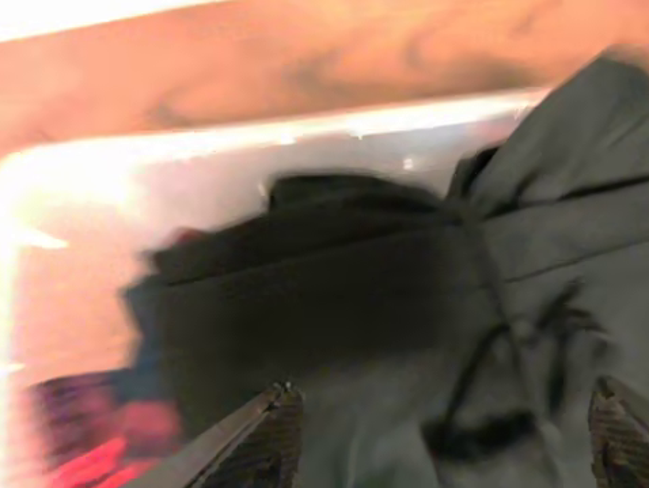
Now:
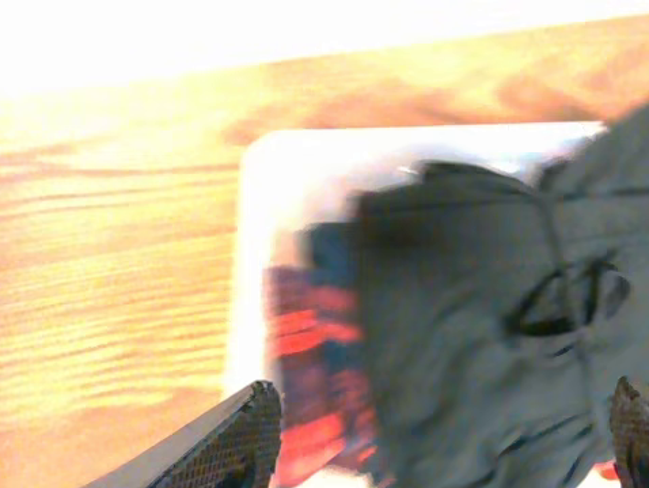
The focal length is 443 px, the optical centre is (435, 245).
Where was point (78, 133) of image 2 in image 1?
out of view
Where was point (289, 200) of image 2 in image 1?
[66, 247]
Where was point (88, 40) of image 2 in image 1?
out of view
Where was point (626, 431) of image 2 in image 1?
on the gripper
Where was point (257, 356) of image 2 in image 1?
out of view
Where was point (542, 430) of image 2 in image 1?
out of view
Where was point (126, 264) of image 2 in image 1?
out of view
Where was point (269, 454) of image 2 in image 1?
on the gripper
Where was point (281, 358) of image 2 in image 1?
out of view
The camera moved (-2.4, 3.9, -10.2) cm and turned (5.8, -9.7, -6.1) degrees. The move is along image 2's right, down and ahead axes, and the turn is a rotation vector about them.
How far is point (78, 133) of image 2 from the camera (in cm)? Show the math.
Same point in image 1: out of view, so can't triangulate
Depth: about 45.0 cm
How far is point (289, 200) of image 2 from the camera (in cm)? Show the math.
Same point in image 1: (66, 247)
Lens distortion: small
Without the rotation = (66, 247) rotated by (-5.8, 9.7, 6.1) degrees = (177, 258)
Shift in x = 177 - 289 = -112 px
Pixels from centre = 177 - 435 = -258 px
Depth = (focal length * move right - pixels from centre * move ahead) / shift = (443 * (-2.4) - (-258) * (-10.2)) / (-112) = (-1063.2 - 2631.6) / (-112) = -3694.8 / (-112) = 33.0 cm
